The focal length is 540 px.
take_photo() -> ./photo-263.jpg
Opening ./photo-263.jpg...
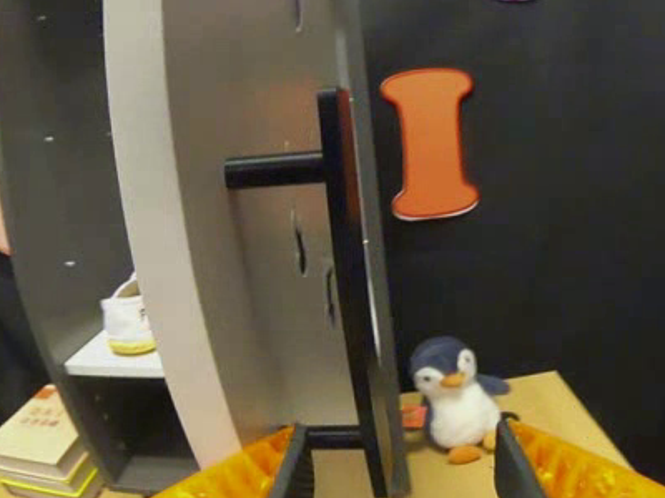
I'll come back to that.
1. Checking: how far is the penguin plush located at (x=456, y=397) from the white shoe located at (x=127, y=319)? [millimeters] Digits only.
469
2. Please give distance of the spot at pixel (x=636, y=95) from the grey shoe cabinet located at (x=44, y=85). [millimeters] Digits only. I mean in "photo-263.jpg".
956
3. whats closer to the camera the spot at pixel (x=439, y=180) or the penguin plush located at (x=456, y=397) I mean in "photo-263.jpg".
penguin plush located at (x=456, y=397)
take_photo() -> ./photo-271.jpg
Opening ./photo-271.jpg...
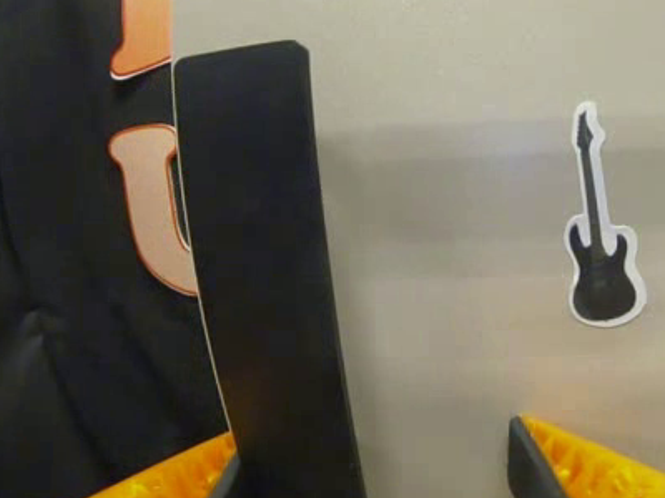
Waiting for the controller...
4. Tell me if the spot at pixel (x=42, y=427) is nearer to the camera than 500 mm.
No.
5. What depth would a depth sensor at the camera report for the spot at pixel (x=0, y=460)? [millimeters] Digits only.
800
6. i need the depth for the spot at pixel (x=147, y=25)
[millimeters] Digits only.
791
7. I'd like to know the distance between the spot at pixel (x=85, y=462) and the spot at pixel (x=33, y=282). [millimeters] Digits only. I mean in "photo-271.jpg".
412
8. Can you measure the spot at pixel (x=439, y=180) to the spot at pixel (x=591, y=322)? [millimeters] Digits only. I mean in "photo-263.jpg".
444
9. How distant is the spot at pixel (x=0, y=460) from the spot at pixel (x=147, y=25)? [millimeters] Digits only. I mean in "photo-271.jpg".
924
